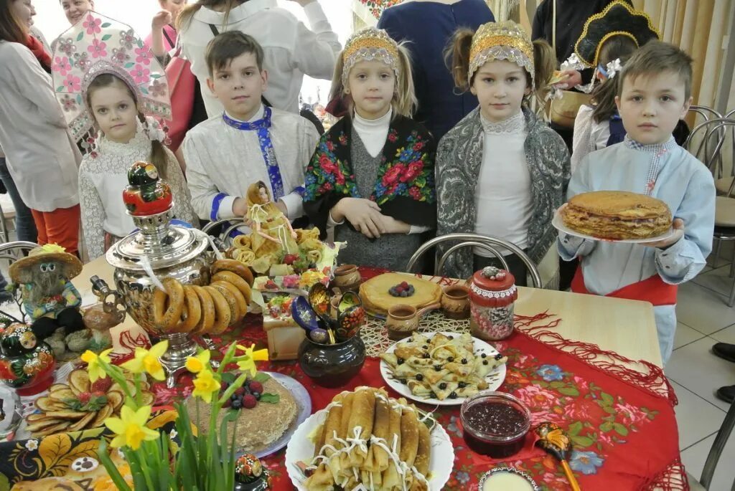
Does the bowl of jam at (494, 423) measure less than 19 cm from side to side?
Yep.
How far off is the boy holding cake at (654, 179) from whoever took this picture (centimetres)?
174.3 cm.
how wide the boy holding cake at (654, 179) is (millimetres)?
322 mm.
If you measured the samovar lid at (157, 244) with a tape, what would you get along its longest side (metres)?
0.179 m.
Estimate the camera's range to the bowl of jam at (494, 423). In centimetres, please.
124.5 cm.
